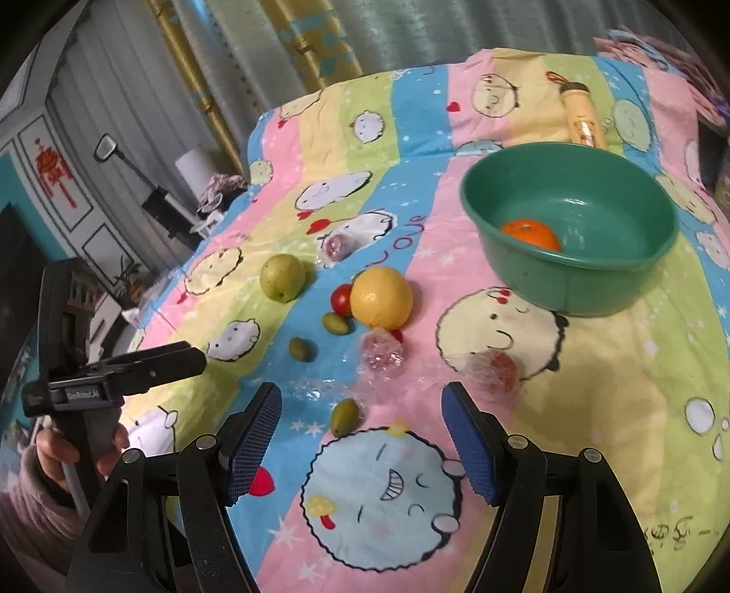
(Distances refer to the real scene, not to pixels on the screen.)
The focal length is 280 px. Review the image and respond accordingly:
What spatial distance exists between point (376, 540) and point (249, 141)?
0.873m

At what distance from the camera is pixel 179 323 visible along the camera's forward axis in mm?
411

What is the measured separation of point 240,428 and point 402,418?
0.417 ft

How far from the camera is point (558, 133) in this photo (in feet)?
1.147

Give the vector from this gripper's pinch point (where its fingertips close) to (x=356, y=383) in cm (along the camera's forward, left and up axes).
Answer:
(8.7, 0.6, -2.0)

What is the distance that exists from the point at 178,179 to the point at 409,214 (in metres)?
1.557

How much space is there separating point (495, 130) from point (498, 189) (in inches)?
10.75

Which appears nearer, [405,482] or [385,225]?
[405,482]

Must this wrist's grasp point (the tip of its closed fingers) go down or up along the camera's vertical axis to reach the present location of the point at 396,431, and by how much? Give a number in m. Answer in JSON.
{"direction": "down", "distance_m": 0.043}

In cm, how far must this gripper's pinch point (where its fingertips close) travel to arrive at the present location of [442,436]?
7.3

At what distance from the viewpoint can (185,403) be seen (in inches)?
10.55

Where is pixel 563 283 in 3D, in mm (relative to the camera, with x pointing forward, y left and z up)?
(150, -132, 19)

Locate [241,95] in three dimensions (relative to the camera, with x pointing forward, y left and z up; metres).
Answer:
(0.827, 0.502, 0.900)

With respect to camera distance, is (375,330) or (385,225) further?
(385,225)

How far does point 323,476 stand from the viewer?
170 mm

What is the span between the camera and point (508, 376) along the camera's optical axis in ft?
0.506

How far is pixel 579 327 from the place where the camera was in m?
0.170

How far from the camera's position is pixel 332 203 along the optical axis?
0.473m

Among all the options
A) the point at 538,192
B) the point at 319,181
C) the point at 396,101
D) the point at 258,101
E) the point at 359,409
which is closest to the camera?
the point at 359,409

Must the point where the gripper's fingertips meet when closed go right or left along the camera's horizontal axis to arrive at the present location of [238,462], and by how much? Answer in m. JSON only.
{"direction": "left", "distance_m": 0.036}

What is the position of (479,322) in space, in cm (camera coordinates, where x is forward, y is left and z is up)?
(21.4, -9.4, -0.8)

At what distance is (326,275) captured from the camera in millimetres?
332

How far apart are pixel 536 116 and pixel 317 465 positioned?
1.990 feet

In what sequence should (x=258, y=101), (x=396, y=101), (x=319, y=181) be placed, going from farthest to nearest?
(x=258, y=101) > (x=319, y=181) > (x=396, y=101)

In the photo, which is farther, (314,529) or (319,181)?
(319,181)

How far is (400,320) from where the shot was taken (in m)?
0.228

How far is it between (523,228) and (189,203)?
5.664 feet
